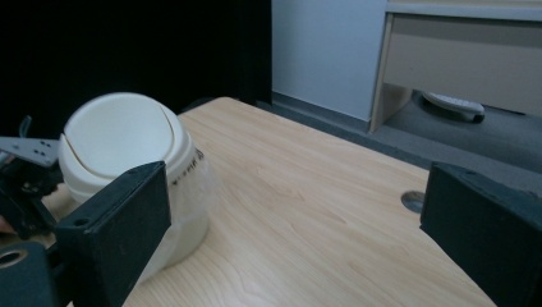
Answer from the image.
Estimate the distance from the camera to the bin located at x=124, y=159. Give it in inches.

10.9 in or so.

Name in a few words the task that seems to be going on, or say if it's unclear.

Unclear; perhaps approaching the white container.

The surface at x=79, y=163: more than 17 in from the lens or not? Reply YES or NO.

NO

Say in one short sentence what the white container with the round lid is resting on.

The white container is on a light wooden table.

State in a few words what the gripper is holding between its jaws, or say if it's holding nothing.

Nothing; the space between the jaws is empty.

